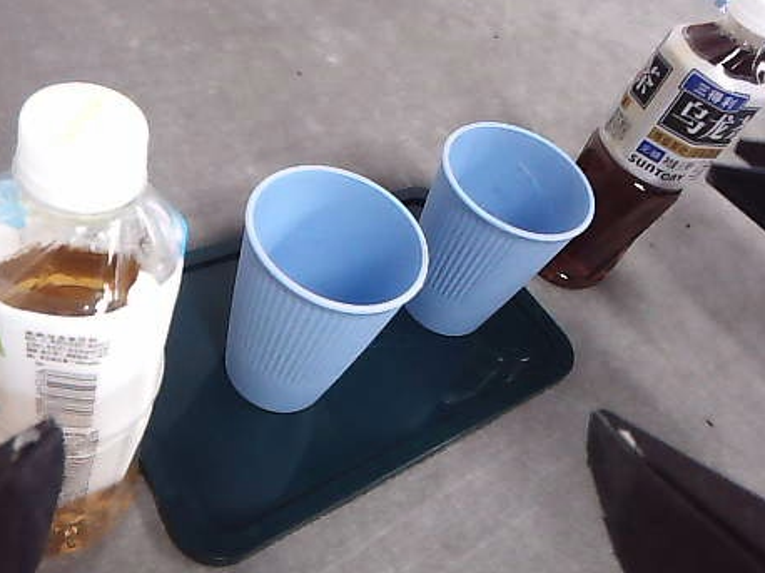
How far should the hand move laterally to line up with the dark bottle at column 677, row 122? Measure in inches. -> 7.2 inches right
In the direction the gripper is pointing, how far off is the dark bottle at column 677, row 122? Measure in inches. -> 11.6 inches
